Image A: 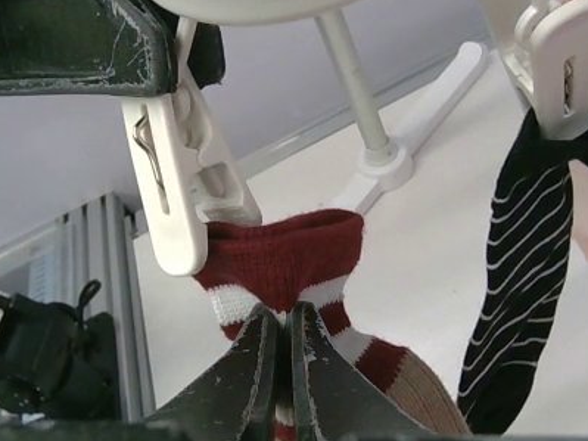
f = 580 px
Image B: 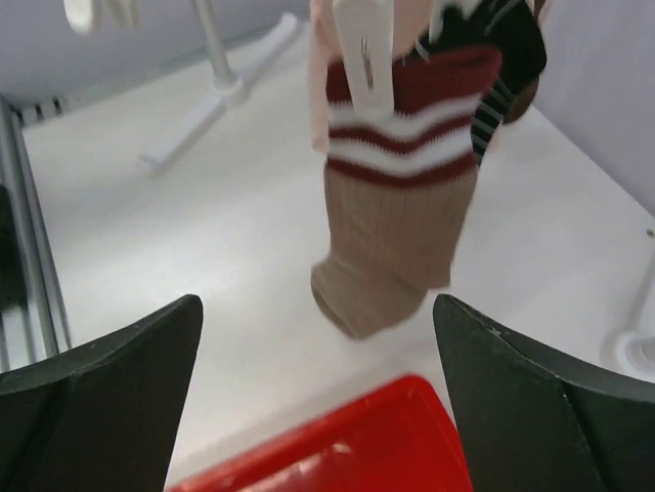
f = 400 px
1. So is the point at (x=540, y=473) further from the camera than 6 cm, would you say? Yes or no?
Yes.
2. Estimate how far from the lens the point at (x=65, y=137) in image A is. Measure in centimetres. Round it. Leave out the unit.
73
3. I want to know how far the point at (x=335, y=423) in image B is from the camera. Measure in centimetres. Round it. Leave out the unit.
35
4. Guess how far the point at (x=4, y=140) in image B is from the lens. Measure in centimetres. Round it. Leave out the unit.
60
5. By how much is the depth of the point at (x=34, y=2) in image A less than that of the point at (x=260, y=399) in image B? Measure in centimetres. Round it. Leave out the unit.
30
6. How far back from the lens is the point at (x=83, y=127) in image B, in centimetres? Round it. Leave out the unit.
61
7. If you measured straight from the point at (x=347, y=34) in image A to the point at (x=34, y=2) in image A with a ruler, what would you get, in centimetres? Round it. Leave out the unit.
41
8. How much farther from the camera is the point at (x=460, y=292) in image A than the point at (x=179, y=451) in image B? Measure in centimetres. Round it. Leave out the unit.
10
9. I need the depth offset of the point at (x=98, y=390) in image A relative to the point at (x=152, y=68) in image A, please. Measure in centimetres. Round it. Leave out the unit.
43
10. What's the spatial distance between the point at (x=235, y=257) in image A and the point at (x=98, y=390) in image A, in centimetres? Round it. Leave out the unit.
48
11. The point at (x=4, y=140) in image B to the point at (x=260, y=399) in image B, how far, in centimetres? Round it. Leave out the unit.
55
